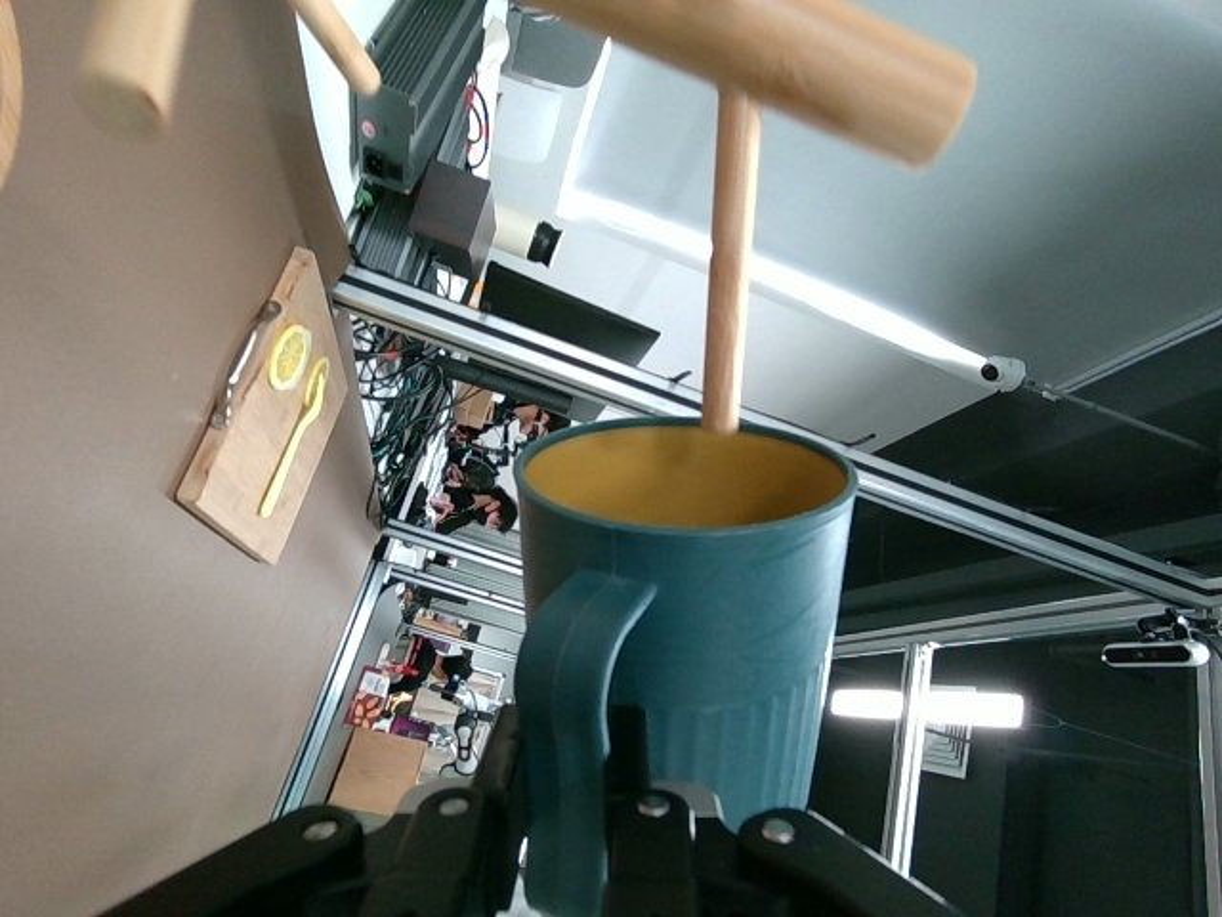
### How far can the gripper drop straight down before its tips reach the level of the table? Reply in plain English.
The tips are 25.7 centimetres up.

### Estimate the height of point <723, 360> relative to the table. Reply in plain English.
It's 26.3 centimetres up.

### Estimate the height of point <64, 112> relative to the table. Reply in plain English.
Its height is 0.0 centimetres.

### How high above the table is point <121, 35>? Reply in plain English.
Its height is 15.8 centimetres.

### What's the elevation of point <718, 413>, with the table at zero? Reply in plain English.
It's 26.8 centimetres up.

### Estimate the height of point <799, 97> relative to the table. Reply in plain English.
It's 25.5 centimetres up.

